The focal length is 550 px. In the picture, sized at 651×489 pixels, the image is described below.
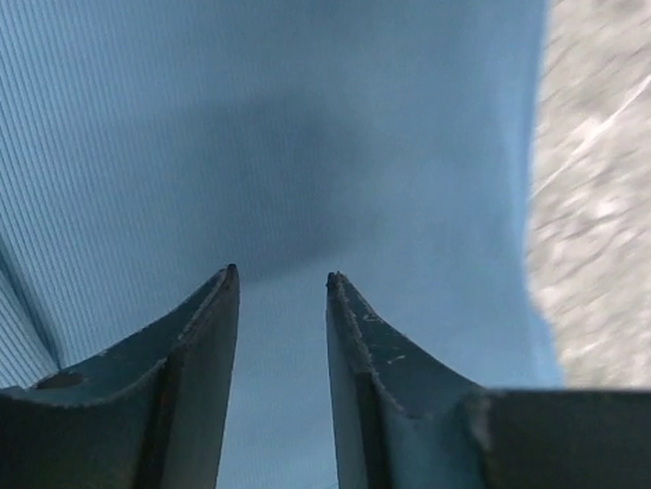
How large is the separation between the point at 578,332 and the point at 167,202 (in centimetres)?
21.4

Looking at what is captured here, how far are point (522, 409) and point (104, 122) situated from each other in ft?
0.444

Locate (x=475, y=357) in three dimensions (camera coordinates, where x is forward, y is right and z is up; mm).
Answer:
(247, 67, -50)

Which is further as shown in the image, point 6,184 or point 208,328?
point 6,184

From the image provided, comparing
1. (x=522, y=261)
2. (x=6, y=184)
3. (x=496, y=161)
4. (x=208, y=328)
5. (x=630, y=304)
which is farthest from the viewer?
(x=630, y=304)

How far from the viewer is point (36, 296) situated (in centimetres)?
15.2

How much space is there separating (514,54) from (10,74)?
159mm

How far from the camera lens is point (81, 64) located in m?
0.133

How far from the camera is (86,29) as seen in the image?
130mm

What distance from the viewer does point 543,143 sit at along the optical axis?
0.699ft

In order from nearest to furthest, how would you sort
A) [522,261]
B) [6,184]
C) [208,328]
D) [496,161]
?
[208,328] → [6,184] → [496,161] → [522,261]

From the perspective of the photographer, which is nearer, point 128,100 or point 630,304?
point 128,100

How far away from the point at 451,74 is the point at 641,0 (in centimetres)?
8.9

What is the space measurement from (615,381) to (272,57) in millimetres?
266

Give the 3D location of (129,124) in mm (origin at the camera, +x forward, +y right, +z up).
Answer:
(144, -53, 33)

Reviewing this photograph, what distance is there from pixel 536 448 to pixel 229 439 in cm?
18.8

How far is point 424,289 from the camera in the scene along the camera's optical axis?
0.709 feet

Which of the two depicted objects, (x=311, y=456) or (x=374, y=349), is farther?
(x=311, y=456)

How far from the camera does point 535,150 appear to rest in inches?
8.37

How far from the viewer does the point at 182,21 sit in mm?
139

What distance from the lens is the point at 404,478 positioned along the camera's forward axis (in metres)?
0.051

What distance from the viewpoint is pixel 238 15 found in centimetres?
14.5

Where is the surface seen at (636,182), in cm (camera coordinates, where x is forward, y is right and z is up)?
(24.7, 14.0, 2.8)
